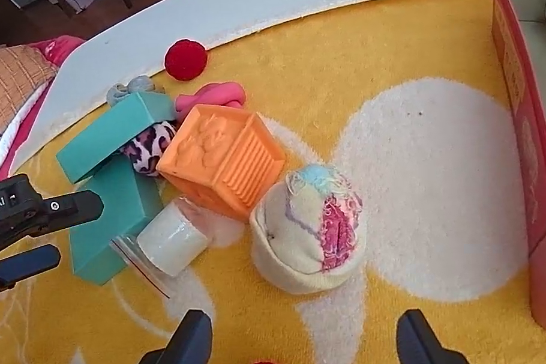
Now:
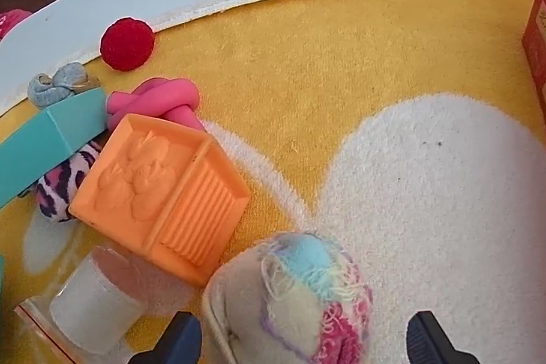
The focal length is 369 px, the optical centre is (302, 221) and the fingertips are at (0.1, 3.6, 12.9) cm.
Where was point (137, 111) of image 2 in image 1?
[202, 103]
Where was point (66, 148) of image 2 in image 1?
[149, 119]
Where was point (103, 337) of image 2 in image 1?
[176, 263]
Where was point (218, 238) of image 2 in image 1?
[262, 186]
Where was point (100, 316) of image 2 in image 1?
[176, 242]
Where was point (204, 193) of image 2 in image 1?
[252, 151]
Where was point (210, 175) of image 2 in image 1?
[256, 139]
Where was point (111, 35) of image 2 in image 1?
[173, 53]
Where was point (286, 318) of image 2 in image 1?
[301, 207]
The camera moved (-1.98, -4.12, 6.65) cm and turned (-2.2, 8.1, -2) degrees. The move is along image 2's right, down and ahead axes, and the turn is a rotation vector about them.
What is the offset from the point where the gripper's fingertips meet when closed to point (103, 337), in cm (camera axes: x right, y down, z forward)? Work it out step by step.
Match in image 1: (176, 263)
Lens distortion: too large to triangulate
Estimated depth ≈ 14.7 cm
Right of the camera ≈ -9.2 cm
Down from the camera ≈ 5.4 cm
Offset = (right, down, depth) − fingertips = (-9.2, 5.4, 14.7) − (0.1, 3.6, 12.9) = (-9.3, 1.8, 1.8) cm
Would closing now pinch that exact spot? no
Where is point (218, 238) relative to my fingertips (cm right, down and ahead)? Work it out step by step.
Match in image 1: (262, 186)
Lens distortion: small
Corrected for the turn = (262, 186) rotated by (2.2, -8.1, 2) degrees = (209, 168)
Disparity in y = 168 − 238 = -70 px
Pixels from centre = 168 − 221 = -53 px
Depth = (focal length × move down − pixels from centre × move ahead) ÷ disparity = (369 × (-4.12) − (-53) × 6.65) ÷ (-70) = (-1520.28 − (-352.45)) ÷ (-70) = -1167.83 ÷ (-70) = 16.7 cm
Right of the camera = (x − centre x) × depth ÷ focal length = (218 − 302) × 16.7 ÷ 369 = -3.8 cm
Down from the camera = (y − centre y) × depth ÷ focal length = (238 − 221) × 16.7 ÷ 369 = 0.8 cm
Offset = (right, down, depth) − fingertips = (-3.8, 0.8, 16.7) − (0.1, 3.6, 12.9) = (-3.9, -2.8, 3.8) cm
Would closing now pinch that exact spot? no
